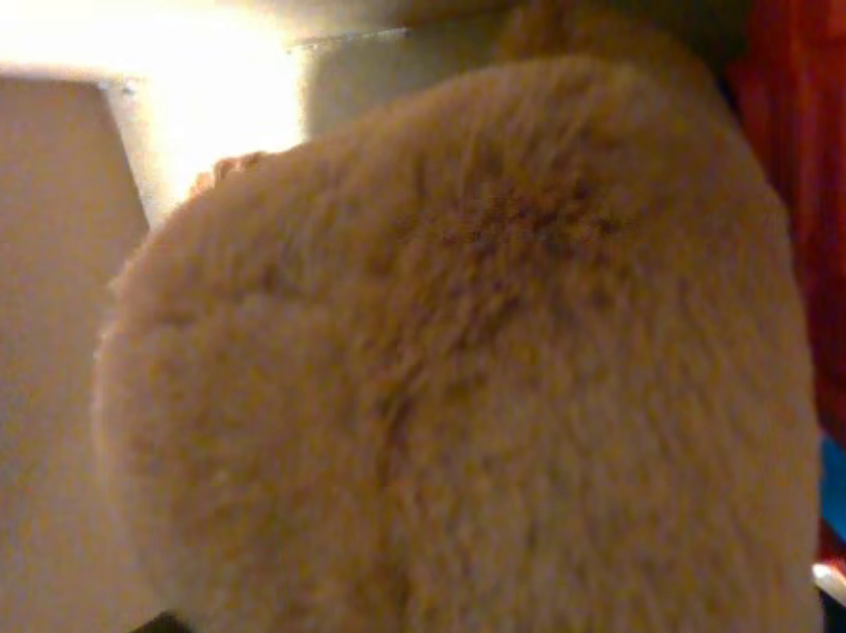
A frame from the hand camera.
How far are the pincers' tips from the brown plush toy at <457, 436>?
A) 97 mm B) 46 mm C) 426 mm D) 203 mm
B
